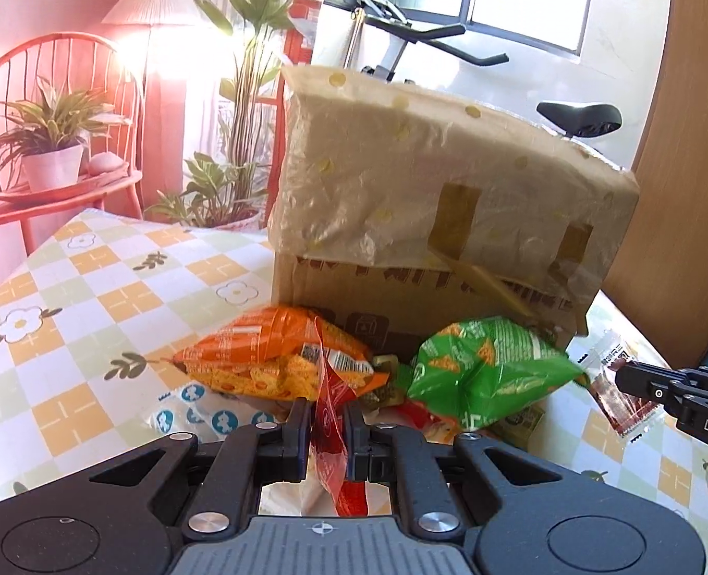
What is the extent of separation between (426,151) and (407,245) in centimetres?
7.0

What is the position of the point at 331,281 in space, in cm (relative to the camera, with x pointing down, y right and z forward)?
(-0.4, -1.7, 29.7)

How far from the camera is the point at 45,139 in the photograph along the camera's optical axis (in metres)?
0.548

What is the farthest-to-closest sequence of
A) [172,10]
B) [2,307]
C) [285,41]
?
[285,41] → [172,10] → [2,307]

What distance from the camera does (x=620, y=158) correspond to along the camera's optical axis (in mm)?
959

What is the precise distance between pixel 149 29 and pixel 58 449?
31.57 inches

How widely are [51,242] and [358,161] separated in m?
0.436

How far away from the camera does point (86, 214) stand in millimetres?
495

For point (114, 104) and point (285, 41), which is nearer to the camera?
point (114, 104)

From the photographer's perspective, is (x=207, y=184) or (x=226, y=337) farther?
(x=207, y=184)

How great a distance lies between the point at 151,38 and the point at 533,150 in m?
0.791

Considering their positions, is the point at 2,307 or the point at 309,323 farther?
the point at 2,307

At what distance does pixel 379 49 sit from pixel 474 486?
1.654 meters

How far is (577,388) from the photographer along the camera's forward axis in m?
0.366

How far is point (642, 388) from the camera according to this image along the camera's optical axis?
0.186 m

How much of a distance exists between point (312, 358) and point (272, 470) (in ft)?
0.449

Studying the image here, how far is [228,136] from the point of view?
92.4 centimetres

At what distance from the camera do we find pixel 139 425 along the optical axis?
0.237 m

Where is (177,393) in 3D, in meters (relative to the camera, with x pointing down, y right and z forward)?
(0.071, -0.119, 0.239)

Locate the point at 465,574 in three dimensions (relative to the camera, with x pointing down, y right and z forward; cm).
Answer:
(4.2, 1.8, 4.4)

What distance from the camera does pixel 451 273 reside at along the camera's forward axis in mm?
297

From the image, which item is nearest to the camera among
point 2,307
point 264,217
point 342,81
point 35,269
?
point 342,81

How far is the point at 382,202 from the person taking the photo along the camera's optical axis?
264 millimetres
